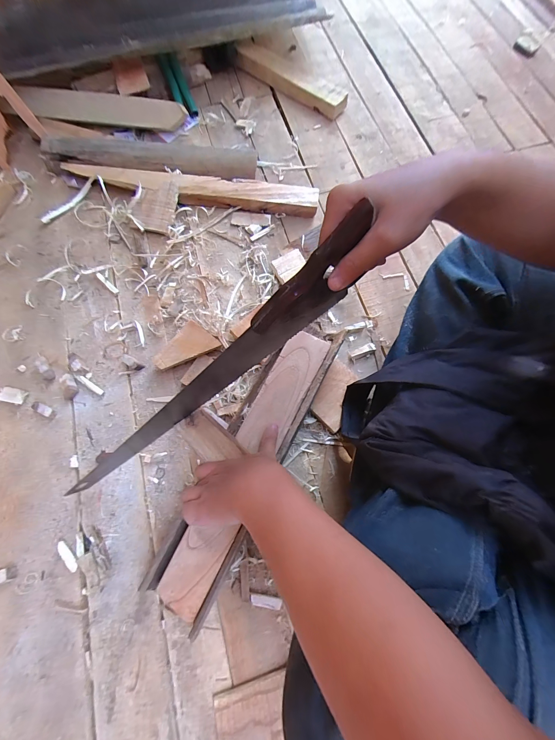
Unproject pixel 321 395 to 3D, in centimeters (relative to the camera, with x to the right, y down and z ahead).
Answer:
(7.0, 4.0, 46.0)

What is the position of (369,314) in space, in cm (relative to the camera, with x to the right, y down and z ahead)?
(16.7, -10.2, 52.5)

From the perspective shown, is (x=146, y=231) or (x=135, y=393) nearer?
(x=135, y=393)

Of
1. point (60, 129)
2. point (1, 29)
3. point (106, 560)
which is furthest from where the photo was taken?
point (1, 29)

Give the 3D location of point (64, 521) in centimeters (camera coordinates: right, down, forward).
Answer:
(-30.2, 21.5, 40.8)

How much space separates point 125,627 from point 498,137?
1.179 meters

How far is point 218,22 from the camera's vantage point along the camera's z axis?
2.337 feet

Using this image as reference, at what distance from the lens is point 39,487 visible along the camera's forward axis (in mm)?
424

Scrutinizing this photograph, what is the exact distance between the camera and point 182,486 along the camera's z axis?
43.1 cm

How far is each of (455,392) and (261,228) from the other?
45.9 cm

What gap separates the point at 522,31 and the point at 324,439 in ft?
4.024

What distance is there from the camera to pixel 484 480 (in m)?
0.239

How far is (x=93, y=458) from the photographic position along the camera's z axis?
0.437m

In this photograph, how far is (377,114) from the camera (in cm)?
68.9

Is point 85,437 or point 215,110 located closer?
point 85,437

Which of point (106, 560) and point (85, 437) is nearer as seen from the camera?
point (106, 560)

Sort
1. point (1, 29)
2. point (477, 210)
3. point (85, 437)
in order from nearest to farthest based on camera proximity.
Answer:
point (477, 210) < point (85, 437) < point (1, 29)

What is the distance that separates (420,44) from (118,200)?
0.884m

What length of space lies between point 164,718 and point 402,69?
1.323 meters

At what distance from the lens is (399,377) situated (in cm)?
36.4

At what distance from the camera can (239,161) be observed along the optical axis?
61.4 cm

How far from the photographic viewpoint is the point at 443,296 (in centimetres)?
37.0

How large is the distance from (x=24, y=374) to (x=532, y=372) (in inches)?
27.53
